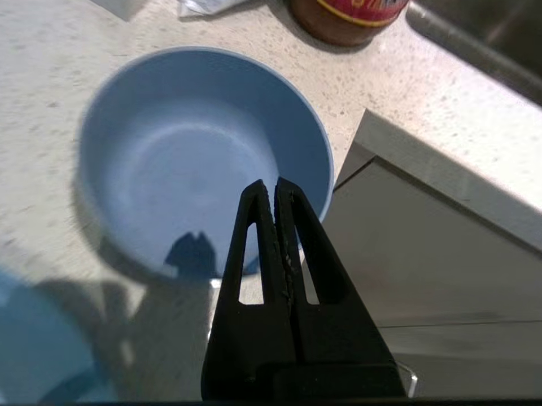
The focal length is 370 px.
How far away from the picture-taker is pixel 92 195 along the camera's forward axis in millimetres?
166

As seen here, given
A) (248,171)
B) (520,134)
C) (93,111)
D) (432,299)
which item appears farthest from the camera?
(432,299)

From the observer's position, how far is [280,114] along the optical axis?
0.747 feet

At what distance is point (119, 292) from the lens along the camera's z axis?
0.19 metres

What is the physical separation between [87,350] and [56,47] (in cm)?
19.6

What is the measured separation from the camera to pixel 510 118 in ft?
1.14

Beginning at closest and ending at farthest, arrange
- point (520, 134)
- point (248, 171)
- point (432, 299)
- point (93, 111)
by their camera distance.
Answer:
point (93, 111) < point (248, 171) < point (520, 134) < point (432, 299)

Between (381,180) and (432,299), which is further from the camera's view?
(432,299)

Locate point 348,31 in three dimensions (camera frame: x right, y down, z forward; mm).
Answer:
(55, -127, 279)

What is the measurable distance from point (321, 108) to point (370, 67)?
0.07 metres

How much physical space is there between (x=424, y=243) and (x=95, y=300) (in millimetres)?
341

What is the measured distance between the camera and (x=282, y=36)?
29.6 cm

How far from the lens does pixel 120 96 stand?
191 millimetres

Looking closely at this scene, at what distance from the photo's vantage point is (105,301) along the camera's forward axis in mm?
189

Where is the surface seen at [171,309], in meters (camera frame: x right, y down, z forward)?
(-0.056, 0.059, 0.199)

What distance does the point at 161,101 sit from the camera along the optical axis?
21.4 cm

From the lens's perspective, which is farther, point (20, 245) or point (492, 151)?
point (492, 151)

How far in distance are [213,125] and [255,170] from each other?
0.129ft

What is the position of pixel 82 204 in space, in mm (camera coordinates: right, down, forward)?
(-109, 1, 204)

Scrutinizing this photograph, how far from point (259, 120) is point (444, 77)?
200mm

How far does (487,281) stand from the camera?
43.8 cm

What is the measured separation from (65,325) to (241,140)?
0.477ft

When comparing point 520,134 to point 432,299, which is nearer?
point 520,134
